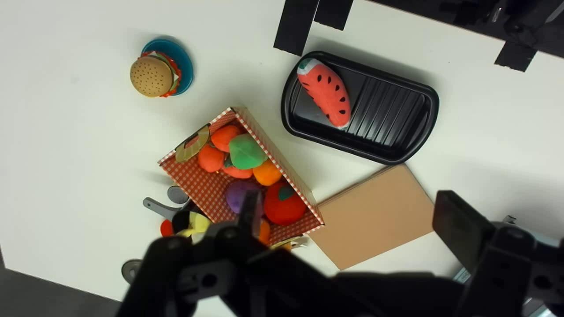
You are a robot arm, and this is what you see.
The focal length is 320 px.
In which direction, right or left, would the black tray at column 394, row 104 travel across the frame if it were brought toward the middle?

Left

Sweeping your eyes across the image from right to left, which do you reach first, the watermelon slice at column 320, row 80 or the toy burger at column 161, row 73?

The watermelon slice

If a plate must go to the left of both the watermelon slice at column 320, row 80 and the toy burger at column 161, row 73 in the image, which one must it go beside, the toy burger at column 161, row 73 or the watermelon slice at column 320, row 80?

The toy burger

